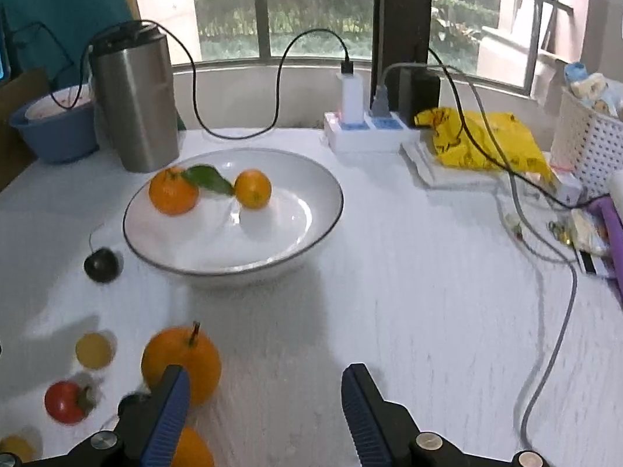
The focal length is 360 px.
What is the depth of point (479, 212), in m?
0.29
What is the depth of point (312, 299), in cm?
23.8
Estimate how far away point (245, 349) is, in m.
0.21
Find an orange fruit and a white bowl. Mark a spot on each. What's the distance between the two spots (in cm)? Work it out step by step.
Orange fruit: at (187, 347), depth ≈ 17.6 cm
White bowl: at (223, 241), depth ≈ 27.9 cm
Offset in the image plane ≈ 6.3 cm
Depth offset = 27.9 - 17.6 = 10.3 cm
Distance = √(offset in the image plane² + depth offset²) = √(6.3² + 10.3²) = 12.1 cm
